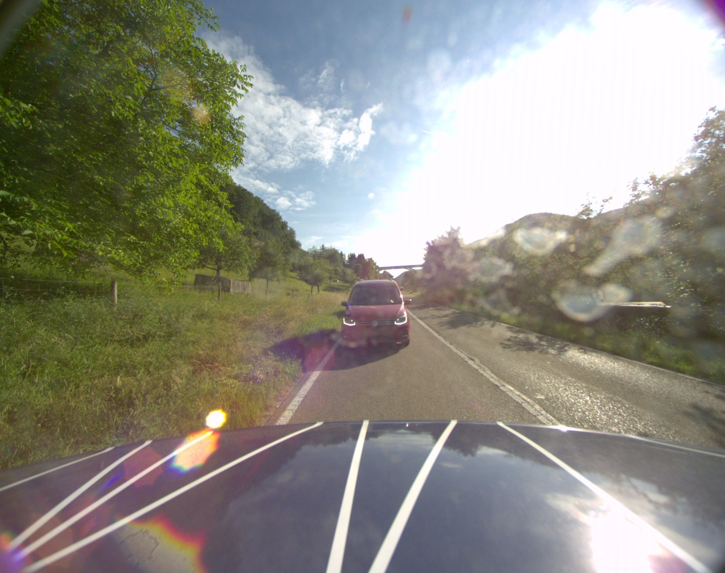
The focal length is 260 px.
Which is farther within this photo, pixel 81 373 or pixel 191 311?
pixel 191 311

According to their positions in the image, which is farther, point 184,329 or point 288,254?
point 288,254

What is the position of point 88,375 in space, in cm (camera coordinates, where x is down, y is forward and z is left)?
(124, 369, 383)

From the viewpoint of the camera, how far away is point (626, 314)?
8.81 metres

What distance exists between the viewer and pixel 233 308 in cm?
926

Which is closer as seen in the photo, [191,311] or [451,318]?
[191,311]

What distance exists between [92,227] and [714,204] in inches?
538

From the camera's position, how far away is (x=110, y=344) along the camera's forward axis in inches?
207

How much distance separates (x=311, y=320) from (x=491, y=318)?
7.93m

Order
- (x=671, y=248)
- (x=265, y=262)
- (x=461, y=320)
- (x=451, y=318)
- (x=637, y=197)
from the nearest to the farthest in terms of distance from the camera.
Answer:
(x=671, y=248), (x=637, y=197), (x=461, y=320), (x=451, y=318), (x=265, y=262)

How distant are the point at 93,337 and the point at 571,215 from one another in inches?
866

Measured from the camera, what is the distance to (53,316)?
547cm

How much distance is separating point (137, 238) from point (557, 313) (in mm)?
15668

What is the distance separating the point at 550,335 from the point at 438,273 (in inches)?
943

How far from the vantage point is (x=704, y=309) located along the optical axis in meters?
5.65

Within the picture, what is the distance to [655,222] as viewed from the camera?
6812 millimetres

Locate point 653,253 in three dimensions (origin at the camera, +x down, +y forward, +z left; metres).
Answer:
(-0.89, 7.02, -8.01)

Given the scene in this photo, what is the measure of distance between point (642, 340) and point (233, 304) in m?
13.6

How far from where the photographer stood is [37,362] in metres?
3.75

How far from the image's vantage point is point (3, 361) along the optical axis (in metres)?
3.25

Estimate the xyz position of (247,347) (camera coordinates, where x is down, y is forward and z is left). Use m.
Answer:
(1.49, 6.39, 2.80)

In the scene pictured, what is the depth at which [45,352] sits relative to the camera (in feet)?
12.5

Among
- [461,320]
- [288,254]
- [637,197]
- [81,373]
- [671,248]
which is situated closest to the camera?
[81,373]
